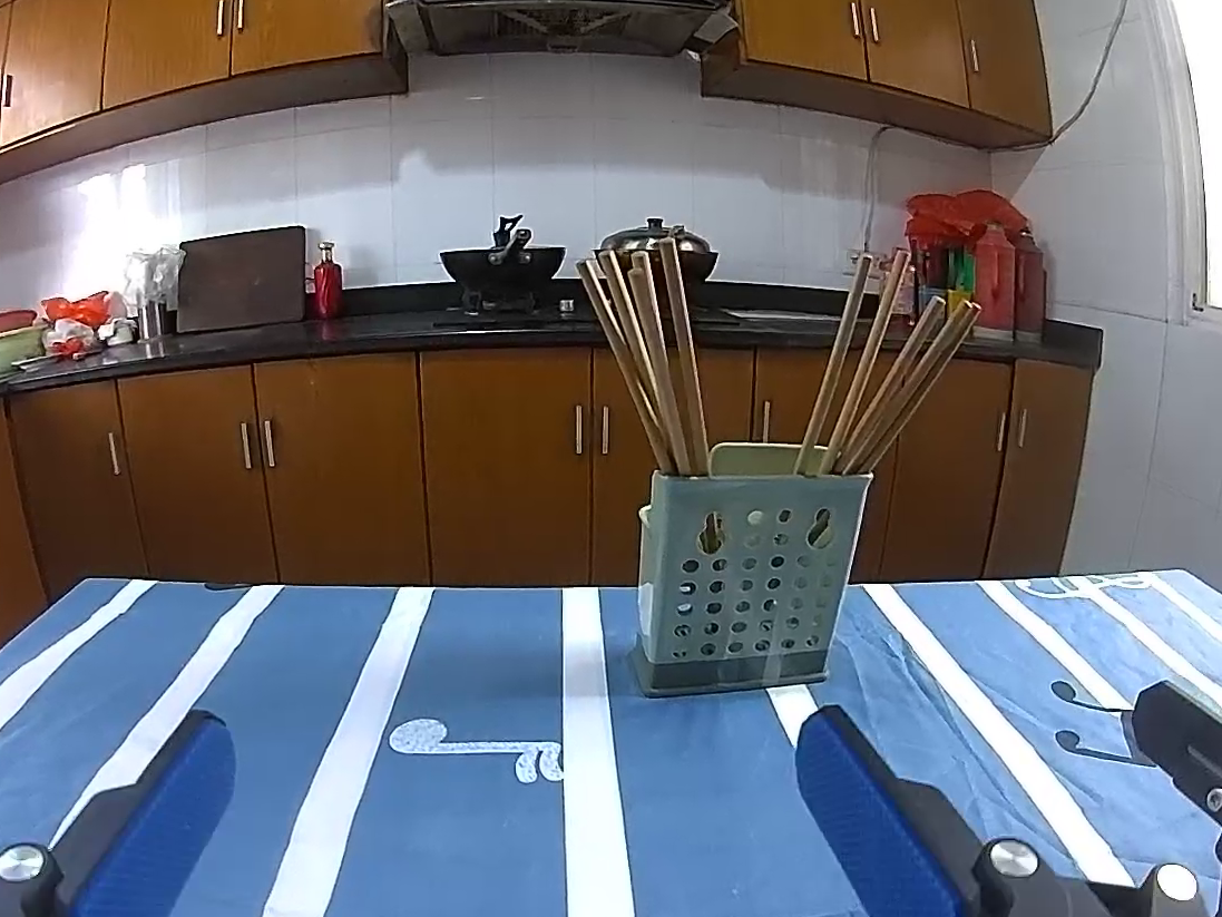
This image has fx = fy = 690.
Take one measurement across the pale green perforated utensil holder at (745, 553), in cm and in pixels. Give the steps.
True size ~ 15.7 cm
Opposite edges: (746, 688), (757, 444)
Size in pixels = sqrt((757 - 746)**2 + (688 - 444)**2) = 244 px
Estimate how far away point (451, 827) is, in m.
0.314
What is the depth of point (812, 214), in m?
1.871
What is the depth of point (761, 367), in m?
1.483
